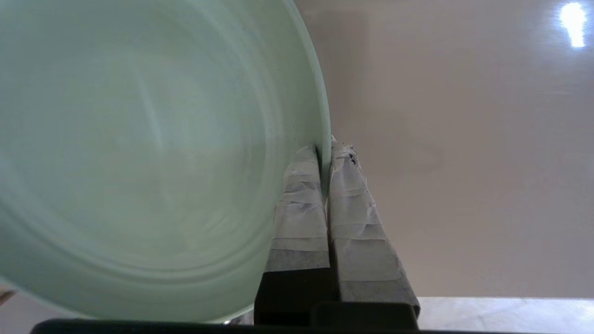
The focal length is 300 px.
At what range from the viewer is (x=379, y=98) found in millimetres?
171

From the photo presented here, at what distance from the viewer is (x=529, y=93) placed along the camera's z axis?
0.510 feet

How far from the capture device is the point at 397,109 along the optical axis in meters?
0.17

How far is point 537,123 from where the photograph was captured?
15.9 centimetres

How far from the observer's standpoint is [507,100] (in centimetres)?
15.8

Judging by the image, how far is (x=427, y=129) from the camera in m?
0.17

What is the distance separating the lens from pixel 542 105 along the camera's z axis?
15.6cm

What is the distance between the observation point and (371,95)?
171 millimetres

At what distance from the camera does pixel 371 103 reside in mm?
173

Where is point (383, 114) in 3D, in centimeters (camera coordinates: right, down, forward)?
(4.9, -3.1, 17.4)
